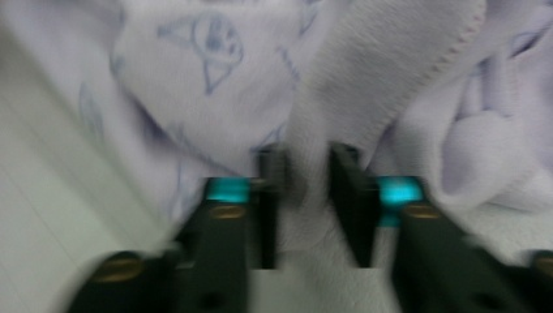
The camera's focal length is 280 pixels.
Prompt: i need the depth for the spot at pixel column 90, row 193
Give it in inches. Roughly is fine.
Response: about 6 inches

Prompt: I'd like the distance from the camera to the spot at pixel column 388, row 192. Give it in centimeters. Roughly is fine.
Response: about 8 centimeters

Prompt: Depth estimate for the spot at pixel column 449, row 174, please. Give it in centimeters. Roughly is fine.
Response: about 12 centimeters

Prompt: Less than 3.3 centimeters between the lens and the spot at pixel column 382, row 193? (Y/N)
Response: N

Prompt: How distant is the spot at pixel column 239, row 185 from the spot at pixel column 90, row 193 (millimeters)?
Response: about 113 millimeters

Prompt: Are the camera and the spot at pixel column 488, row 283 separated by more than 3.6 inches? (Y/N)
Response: N

